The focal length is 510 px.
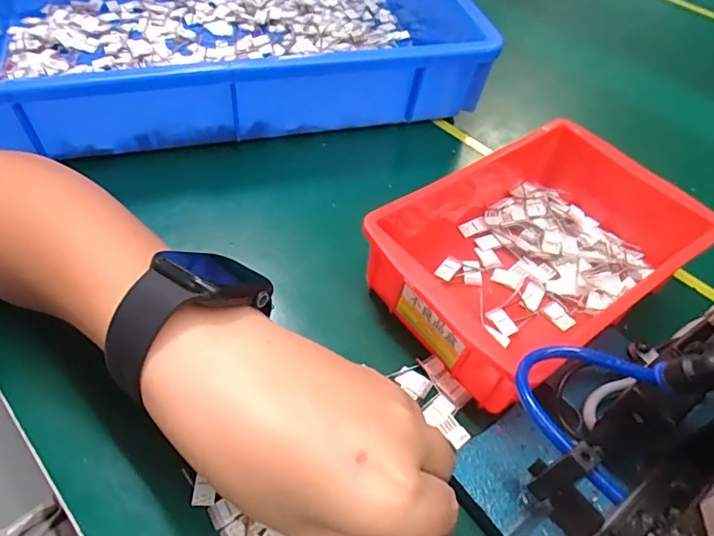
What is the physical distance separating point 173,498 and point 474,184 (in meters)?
0.284

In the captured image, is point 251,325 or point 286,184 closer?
point 251,325

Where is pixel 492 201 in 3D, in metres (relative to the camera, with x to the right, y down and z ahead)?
(0.103, -0.051, 0.397)

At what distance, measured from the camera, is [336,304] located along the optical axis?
0.341 meters

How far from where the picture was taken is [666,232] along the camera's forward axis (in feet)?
1.194

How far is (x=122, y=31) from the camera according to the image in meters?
0.492

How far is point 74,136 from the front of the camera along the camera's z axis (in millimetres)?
366

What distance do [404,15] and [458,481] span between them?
505mm

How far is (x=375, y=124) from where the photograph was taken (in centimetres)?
45.0

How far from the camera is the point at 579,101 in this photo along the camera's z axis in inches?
21.10

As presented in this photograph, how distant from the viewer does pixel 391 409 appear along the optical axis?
0.200 meters

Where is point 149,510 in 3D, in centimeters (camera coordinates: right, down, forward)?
(-10.6, 12.3, 25.1)

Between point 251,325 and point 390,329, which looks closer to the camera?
point 251,325

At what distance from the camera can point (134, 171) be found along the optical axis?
0.392 m

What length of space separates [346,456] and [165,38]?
460 millimetres

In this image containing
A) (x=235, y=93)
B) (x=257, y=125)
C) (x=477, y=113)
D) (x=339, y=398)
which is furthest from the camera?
(x=477, y=113)

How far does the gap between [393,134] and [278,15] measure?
0.200 m

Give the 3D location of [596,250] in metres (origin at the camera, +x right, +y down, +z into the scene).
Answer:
(0.170, -0.012, 0.373)

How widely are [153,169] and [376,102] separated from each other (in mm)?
190

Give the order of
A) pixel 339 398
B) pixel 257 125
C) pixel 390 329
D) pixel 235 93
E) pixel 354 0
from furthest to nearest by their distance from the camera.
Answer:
1. pixel 354 0
2. pixel 257 125
3. pixel 235 93
4. pixel 390 329
5. pixel 339 398

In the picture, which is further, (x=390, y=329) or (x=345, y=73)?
(x=345, y=73)

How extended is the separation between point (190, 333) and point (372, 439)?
0.077 metres

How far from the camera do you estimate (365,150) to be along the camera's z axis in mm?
440
